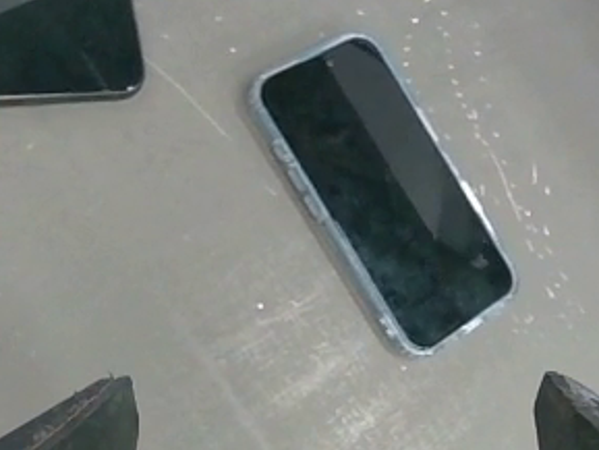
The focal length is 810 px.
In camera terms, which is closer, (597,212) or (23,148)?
(23,148)

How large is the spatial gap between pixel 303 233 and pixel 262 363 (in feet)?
0.209

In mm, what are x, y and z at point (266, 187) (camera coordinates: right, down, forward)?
(-15, -16, 374)

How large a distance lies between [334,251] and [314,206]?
23 millimetres

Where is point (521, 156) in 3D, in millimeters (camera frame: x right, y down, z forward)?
(117, -35, 426)

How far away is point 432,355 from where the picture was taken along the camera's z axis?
37.7 centimetres

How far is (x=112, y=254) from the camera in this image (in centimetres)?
34.3

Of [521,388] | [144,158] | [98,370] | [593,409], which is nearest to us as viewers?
[593,409]

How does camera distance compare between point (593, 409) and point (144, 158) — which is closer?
point (593, 409)

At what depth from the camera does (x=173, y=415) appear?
0.332 meters

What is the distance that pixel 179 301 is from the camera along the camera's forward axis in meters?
0.347

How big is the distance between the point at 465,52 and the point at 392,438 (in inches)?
8.10

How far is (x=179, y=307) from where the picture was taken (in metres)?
0.346

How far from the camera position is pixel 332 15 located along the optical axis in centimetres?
41.2

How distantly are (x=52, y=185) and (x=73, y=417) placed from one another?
239 millimetres

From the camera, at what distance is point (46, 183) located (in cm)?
34.3

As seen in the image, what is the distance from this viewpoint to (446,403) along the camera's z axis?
14.66 inches

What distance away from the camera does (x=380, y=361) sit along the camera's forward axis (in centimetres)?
36.8

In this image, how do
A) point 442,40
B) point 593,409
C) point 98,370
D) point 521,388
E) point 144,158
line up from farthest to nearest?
point 442,40 → point 521,388 → point 144,158 → point 98,370 → point 593,409

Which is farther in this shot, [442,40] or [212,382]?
[442,40]

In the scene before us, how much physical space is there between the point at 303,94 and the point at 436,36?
91 mm

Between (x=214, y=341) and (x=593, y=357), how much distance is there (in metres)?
0.197

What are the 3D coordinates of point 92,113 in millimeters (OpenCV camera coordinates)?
(-89, -48, 358)
